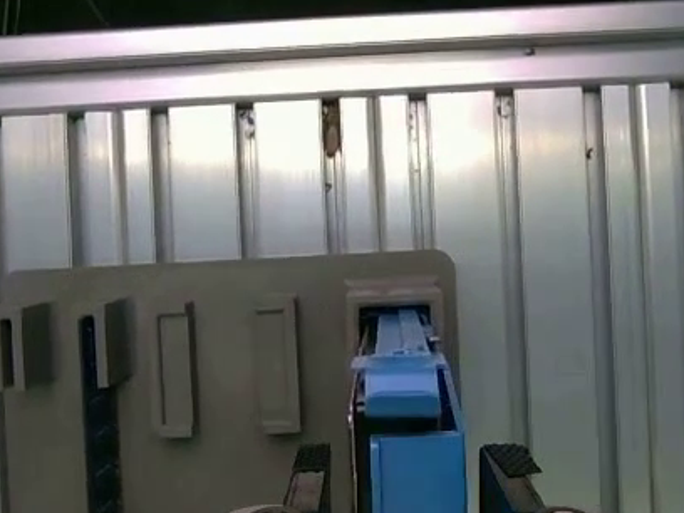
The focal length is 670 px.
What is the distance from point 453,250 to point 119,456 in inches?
7.03

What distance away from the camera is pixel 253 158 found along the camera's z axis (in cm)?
31.2

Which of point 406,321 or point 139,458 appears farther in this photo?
point 139,458

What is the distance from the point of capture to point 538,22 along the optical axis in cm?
29.5

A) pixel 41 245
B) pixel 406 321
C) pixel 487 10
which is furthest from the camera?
pixel 41 245

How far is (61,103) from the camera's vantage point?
0.312 m

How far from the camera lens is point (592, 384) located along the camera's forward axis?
0.998ft

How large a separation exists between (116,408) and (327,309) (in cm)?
10.6

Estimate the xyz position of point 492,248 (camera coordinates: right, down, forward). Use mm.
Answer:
(69, -4, 304)

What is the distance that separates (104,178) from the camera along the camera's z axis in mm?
314

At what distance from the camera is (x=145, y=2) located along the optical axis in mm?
1132

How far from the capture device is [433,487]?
148 mm

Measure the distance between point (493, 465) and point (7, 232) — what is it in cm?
26.3

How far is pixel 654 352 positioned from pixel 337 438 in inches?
5.90

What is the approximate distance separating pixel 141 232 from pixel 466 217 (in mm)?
151

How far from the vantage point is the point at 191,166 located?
1.020 ft

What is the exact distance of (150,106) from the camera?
0.312 metres

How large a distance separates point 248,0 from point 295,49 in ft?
2.925

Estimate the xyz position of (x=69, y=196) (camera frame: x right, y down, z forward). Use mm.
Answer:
(-128, -28, 315)

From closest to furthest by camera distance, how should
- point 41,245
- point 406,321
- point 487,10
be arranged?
point 406,321 → point 487,10 → point 41,245

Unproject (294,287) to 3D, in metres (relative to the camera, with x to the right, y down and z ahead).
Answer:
(-0.021, 0.014, 0.300)

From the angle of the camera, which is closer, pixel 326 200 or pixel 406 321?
pixel 406 321
